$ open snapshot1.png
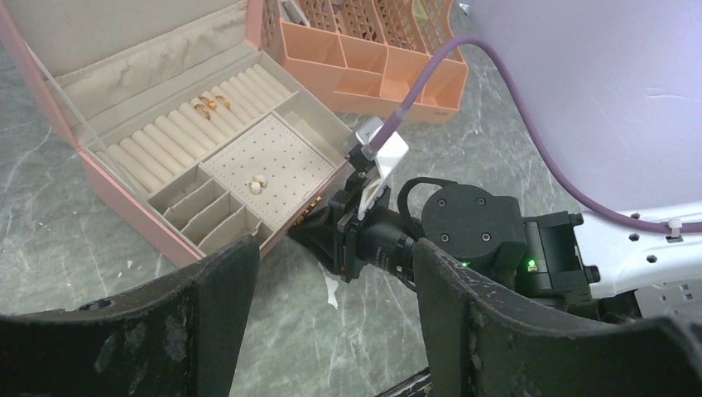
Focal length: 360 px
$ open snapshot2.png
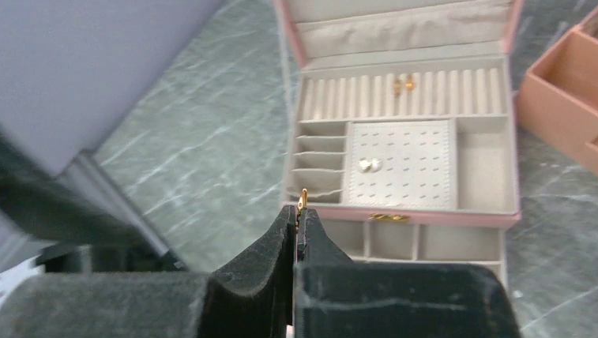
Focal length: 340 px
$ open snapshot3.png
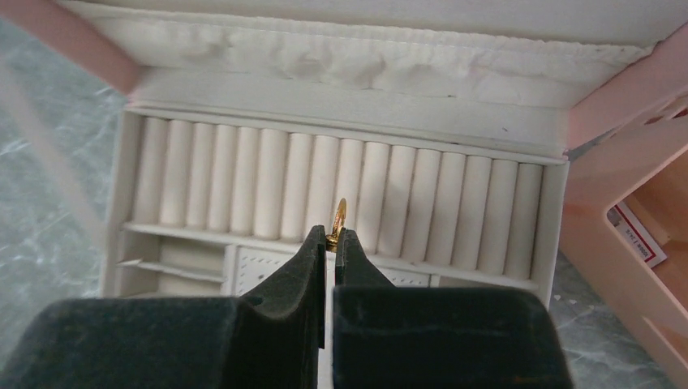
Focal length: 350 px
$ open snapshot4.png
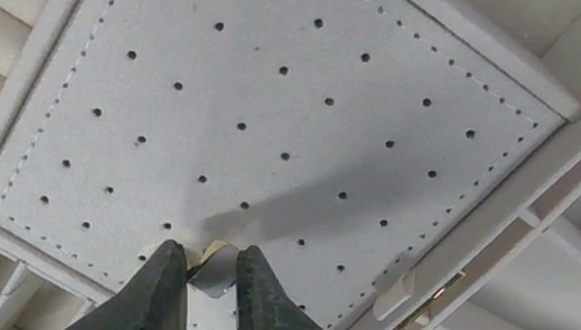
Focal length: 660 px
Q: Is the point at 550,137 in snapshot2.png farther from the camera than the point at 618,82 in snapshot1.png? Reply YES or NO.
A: NO
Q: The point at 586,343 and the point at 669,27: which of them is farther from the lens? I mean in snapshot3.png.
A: The point at 586,343
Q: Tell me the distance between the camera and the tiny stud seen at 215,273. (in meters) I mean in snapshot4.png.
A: 0.155m
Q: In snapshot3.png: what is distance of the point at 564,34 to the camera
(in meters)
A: 0.118m
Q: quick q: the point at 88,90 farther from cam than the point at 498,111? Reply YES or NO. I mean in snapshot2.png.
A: YES
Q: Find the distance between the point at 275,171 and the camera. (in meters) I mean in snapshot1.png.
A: 0.371m
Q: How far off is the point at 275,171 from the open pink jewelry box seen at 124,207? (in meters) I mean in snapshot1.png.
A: 0.141m
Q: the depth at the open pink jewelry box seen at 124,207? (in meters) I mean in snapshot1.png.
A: 0.323m
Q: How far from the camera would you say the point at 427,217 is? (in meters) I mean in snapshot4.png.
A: 0.152m
